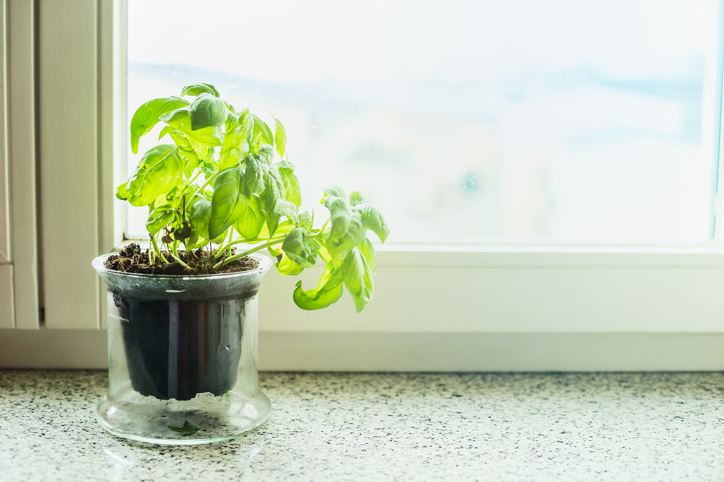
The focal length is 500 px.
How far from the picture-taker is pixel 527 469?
0.54m

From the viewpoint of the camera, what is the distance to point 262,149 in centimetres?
53

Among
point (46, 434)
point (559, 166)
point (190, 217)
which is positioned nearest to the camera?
point (190, 217)

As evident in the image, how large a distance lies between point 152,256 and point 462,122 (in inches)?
20.3

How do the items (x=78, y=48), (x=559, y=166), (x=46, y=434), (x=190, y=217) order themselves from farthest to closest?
(x=559, y=166) → (x=78, y=48) → (x=46, y=434) → (x=190, y=217)

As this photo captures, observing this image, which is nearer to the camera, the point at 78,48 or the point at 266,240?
the point at 266,240

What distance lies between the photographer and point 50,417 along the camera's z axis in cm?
62

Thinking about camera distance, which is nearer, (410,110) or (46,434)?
(46,434)

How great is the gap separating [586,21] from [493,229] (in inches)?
14.4

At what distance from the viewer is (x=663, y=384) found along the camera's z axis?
2.58 ft

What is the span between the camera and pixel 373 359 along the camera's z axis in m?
0.81

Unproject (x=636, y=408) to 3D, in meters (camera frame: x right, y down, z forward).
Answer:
(0.38, 0.23, 0.70)

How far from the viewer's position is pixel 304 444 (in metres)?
0.58

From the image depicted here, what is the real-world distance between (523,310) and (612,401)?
0.58 ft

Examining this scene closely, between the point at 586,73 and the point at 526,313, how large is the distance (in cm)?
40

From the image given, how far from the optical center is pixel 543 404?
0.71 meters

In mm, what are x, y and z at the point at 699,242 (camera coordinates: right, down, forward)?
(559, 2, 828)

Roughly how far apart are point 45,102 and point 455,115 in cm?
61

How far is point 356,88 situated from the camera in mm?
799

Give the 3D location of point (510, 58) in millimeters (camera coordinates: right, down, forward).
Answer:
(240, -295, 808)

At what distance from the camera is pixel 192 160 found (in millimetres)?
555

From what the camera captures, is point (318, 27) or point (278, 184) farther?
point (318, 27)

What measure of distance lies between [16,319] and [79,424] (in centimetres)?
23
